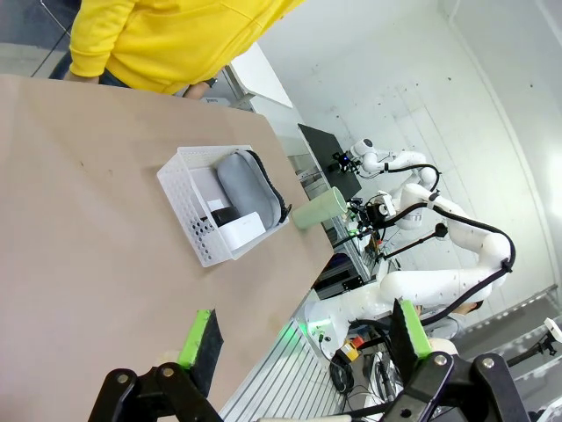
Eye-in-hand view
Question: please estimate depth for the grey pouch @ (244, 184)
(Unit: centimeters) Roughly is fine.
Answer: Roughly 70 cm

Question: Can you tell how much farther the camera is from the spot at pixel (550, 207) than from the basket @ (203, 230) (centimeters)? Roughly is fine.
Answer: Roughly 170 cm

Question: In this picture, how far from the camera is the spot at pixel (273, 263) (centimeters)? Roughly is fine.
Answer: Roughly 77 cm

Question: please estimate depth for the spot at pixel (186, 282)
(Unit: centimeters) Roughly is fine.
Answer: Roughly 50 cm

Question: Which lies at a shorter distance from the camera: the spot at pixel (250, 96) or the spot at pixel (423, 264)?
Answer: The spot at pixel (250, 96)

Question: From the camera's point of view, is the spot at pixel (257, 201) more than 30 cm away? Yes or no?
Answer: Yes

